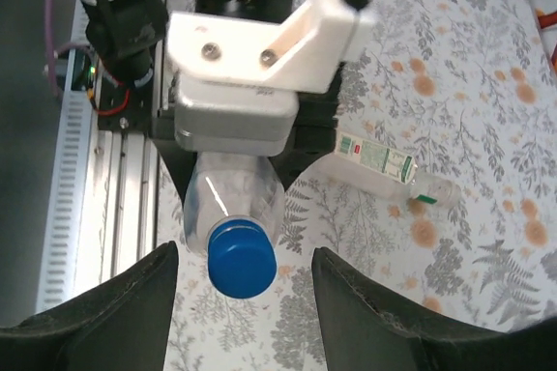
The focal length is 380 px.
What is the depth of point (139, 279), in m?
0.10
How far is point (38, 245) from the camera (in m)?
0.46
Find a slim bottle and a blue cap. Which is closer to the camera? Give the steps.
Slim bottle: pixel (378, 158), depth ~ 50.7 cm
Blue cap: pixel (240, 256), depth ~ 16.2 cm
Compare the depths: 16.2 < 50.7
Closer: blue cap
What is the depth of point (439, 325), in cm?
7.3
